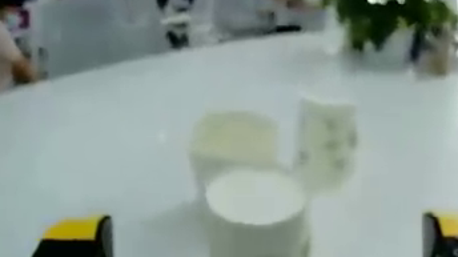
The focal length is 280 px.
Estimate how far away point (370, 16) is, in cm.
65.1
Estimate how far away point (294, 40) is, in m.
1.14
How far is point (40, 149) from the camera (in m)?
0.33
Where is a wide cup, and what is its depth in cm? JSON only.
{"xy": [234, 147], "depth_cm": 19.8}
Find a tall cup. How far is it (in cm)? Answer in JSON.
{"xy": [326, 141], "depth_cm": 25.5}
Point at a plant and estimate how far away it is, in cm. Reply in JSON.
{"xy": [384, 3], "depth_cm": 61.6}
